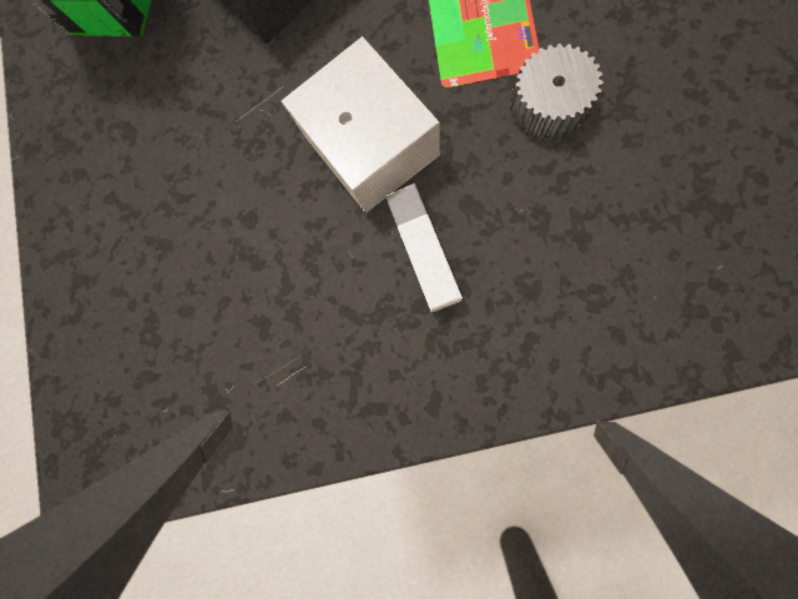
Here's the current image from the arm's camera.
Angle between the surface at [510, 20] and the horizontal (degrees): 0
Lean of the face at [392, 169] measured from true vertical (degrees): 0
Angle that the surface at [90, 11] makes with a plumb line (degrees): 0
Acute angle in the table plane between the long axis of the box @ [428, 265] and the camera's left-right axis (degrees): 69
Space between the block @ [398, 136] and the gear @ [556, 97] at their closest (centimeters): 4
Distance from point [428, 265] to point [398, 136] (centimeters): 6
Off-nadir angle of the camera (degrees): 10
